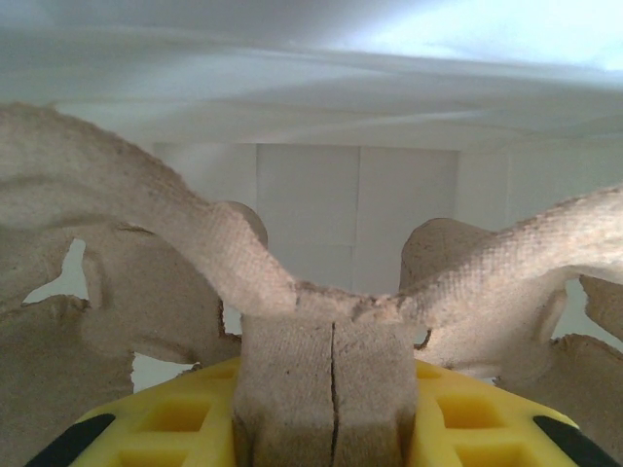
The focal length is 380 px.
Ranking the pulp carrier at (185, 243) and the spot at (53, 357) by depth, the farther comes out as the spot at (53, 357).
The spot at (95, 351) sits 9.8 centimeters from the camera.
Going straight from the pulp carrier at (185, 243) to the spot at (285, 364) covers 2.5 centimeters.
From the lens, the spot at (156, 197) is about 5.4 centimeters away.
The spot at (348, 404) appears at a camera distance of 6.0 centimeters.
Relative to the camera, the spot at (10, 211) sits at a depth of 6.6 centimeters.
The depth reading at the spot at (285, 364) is 6.1 centimeters.
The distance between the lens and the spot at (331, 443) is 6.0 centimeters.
